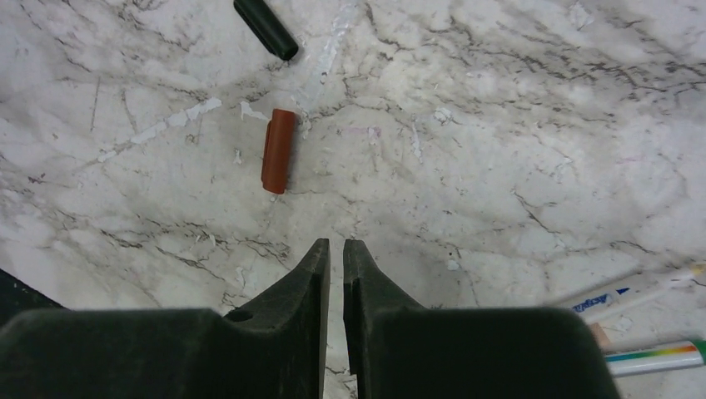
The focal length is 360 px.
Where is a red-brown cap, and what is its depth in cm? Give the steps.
Pixel: (280, 126)
Edges: (272, 191), (283, 110)
Apparent span = √((283 - 272)² + (191 - 110)²) = 82 px
Actual span ≈ 4.1 cm
Distance from the camera = focal length × actual span / apparent span = 360 × 4.1 / 82 = 18.0 cm
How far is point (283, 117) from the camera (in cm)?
17.8
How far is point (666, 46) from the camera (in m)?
0.15
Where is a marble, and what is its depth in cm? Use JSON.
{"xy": [499, 154], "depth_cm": 16.7}
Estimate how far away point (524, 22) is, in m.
0.16
